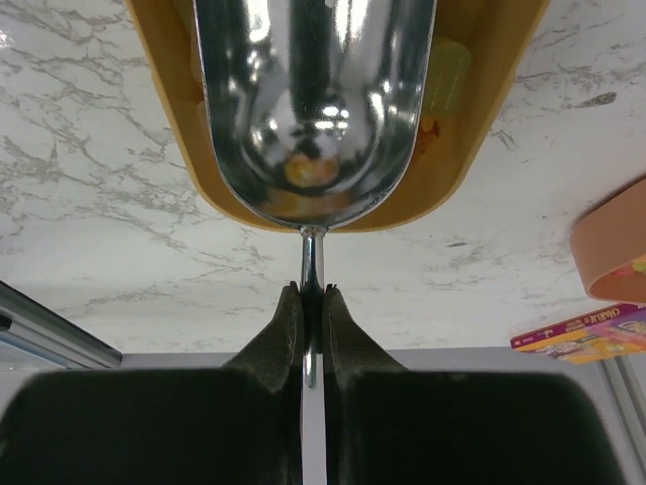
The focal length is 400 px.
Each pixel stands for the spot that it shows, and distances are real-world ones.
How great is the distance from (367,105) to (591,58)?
0.365ft

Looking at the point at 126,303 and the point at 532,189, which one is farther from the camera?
the point at 126,303

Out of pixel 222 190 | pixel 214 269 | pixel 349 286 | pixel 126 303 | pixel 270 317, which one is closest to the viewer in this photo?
pixel 222 190

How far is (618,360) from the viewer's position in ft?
1.830

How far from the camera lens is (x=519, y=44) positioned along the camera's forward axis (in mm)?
104

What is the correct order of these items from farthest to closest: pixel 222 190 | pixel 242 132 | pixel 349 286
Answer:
pixel 349 286 → pixel 222 190 → pixel 242 132

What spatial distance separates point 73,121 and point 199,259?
0.445 ft

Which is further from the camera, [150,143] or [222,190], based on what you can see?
[150,143]

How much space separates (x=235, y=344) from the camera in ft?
1.593

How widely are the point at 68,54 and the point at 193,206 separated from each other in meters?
0.102

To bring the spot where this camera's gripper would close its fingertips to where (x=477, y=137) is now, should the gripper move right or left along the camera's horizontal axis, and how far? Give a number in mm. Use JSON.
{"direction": "right", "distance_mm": 54}

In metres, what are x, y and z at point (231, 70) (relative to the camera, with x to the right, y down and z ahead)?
(-0.023, -0.044, 0.100)

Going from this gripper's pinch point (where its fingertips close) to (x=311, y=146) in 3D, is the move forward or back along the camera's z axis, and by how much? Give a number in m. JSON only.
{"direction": "back", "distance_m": 0.038}

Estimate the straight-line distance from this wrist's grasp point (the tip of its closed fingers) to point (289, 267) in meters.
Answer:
0.160

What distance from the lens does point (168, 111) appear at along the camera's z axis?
0.386 feet

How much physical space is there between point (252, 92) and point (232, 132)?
0.012 m

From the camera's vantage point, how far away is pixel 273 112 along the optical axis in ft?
0.349

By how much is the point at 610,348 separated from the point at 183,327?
503 millimetres

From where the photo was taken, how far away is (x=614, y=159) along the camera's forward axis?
0.205m

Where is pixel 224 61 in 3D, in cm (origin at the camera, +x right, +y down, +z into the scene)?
(-2.4, -4.6, 9.9)

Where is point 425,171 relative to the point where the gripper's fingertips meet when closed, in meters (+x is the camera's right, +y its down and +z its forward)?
(0.046, -0.051, 0.019)

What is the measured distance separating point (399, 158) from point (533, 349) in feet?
1.517

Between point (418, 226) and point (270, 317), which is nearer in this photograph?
point (418, 226)

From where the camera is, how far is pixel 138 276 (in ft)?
1.040

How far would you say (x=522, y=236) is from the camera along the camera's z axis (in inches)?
10.76

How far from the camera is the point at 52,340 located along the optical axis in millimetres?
458

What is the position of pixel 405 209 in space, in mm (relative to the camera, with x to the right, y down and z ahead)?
(36, -15, 172)
